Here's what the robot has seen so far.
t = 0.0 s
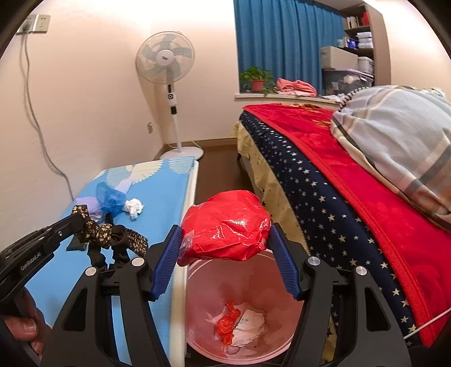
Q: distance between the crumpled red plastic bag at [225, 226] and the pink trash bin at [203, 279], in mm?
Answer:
Looks like 307 mm.
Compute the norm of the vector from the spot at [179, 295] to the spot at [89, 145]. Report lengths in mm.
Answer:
roughly 704 mm
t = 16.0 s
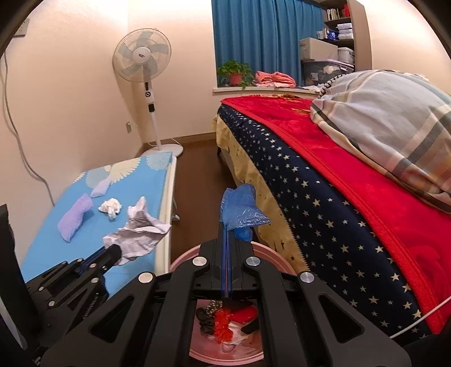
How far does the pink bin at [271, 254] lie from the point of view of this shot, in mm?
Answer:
313 mm, roughly.
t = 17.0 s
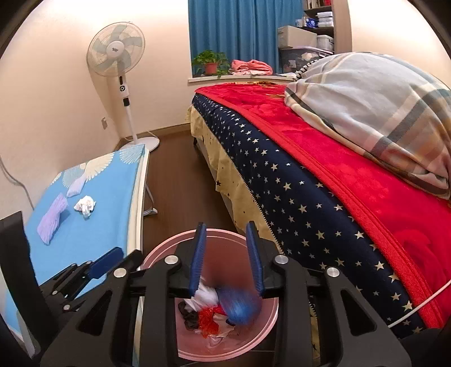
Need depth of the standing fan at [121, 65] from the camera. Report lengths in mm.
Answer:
Looks like 856 mm.
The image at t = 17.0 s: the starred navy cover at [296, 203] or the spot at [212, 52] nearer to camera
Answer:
The starred navy cover at [296, 203] is nearer the lens.
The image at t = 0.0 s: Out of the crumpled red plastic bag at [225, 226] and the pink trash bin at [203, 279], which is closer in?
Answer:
The nearer one is the crumpled red plastic bag.
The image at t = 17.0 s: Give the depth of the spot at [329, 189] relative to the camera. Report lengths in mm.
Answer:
177 mm, roughly.
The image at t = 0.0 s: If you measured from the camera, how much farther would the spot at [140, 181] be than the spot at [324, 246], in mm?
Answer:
It's 306 mm farther away.
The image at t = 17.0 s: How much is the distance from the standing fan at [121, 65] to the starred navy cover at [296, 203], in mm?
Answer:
I get 1388 mm.
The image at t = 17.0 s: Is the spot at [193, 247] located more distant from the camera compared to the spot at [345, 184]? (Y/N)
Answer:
N
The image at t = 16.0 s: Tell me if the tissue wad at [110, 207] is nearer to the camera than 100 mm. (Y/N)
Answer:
N
